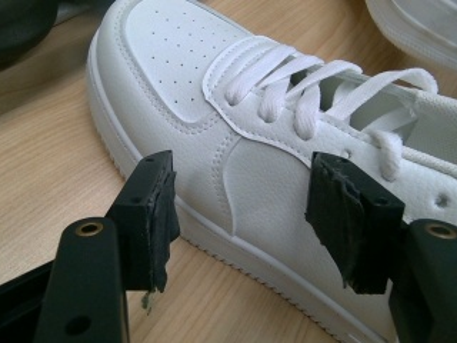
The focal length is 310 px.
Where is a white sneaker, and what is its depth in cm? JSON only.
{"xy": [189, 85], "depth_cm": 13.7}
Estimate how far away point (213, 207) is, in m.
0.138
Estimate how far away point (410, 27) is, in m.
0.219
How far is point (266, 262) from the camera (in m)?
0.142
